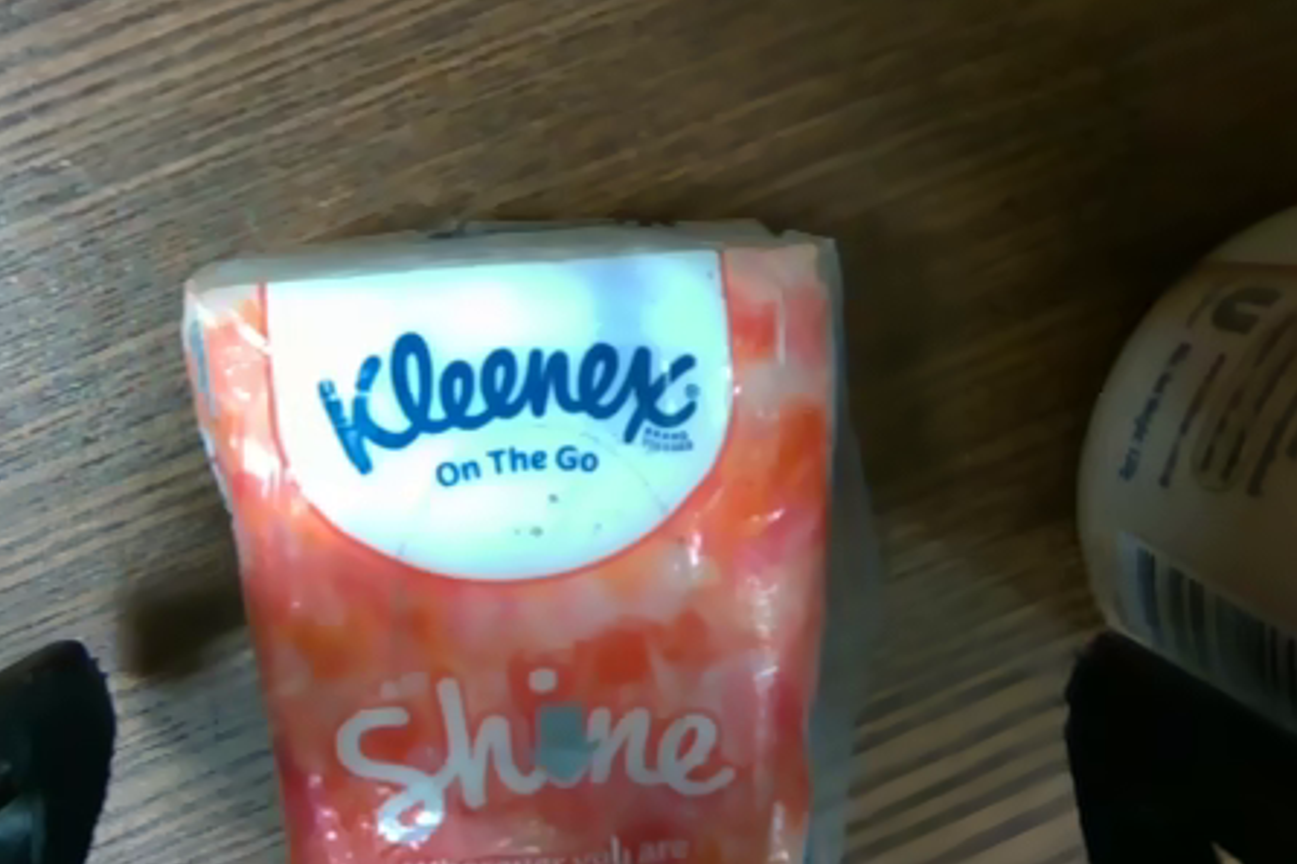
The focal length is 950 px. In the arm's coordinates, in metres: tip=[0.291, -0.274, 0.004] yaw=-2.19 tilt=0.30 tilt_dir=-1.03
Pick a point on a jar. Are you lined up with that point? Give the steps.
Jar: at (1292, 504)
Going straight down, the gripper lands at: (586, 695)
Gap right in the picture ≈ 0.059 m
Gap up in the picture ≈ 0.025 m
Picture right, in the arm's axes = (cos(yaw), sin(yaw)) = (cos(-2.19), sin(-2.19)) = (-0.580, -0.814)
Picture up, in the arm's axes = (-sin(yaw), cos(yaw)) = (0.814, -0.580)
Move = gap right · picture right + gap up · picture up = 0.059 · (-0.580, -0.814) + 0.025 · (0.814, -0.580) = (-0.014, -0.063) m
Target = tip + move = (0.291, -0.274) + (-0.014, -0.063) = (0.277, -0.337) m
Distance to move = √((-0.014)² + (-0.063)²) = 0.065 m
Lined up (within 0.02 m)? 0.065 ≥ 0.02, so no
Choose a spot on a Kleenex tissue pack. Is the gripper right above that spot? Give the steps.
Kleenex tissue pack: at (533, 560)
Going straight down, the gripper lands at: (586, 695)
Gap right in the picture ≈ -0.006 m
Gap up in the picture ≈ 0.020 m
Picture right, in the arm's axes = (cos(yaw), sin(yaw)) = (cos(-2.19), sin(-2.19)) = (-0.580, -0.814)
Picture up, in the arm's axes = (-sin(yaw), cos(yaw)) = (0.814, -0.580)
Move = gap right · picture right + gap up · picture up = -0.006 · (-0.580, -0.814) + 0.020 · (0.814, -0.580) = (0.020, -0.007) m
Target = tip + move = (0.291, -0.274) + (0.020, -0.007) = (0.311, -0.281) m
Distance to move = √(0.020² + (-0.007)²) = 0.021 m
Lined up (within 0.02 m)? 0.021 ≥ 0.02, so no
